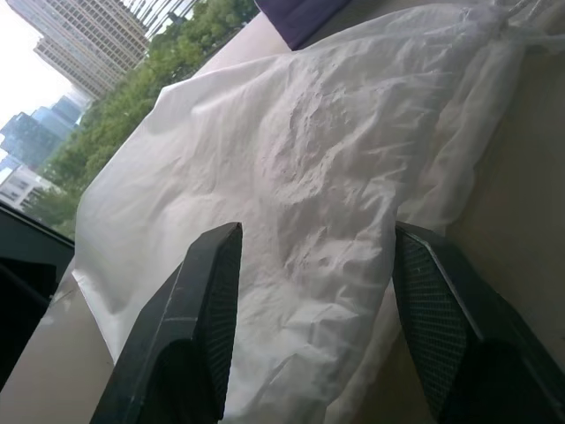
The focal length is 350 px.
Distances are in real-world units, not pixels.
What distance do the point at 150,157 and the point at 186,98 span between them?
53mm

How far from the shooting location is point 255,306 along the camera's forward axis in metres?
0.116

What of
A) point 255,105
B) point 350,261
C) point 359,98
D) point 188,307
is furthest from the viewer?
point 255,105

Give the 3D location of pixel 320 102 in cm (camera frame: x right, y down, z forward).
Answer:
(1.5, -4.5, 14.0)

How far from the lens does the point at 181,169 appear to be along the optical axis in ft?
0.751

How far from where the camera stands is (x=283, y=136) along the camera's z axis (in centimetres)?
15.3

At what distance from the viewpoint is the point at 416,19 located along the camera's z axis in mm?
136

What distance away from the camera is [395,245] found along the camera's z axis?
8.8cm

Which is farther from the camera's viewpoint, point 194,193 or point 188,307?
point 194,193

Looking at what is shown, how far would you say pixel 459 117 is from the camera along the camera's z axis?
4.31 inches

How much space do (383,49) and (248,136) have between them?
8.1 cm

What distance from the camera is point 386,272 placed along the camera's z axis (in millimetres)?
85

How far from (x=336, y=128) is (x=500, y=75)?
0.181 ft

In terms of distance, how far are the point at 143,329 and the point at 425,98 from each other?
10.2 cm

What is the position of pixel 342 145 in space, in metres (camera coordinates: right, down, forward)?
(0.020, -0.023, 0.117)

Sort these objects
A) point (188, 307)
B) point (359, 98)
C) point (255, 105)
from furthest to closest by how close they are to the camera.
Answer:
point (255, 105), point (359, 98), point (188, 307)

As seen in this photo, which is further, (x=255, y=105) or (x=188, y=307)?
(x=255, y=105)

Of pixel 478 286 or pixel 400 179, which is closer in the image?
pixel 478 286

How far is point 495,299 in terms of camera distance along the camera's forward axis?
6.5 cm

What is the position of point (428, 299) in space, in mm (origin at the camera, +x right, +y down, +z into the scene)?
(30, 18, 73)

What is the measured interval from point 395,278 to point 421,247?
0.013m

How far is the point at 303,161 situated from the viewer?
0.441 feet

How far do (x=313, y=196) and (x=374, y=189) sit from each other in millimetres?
23
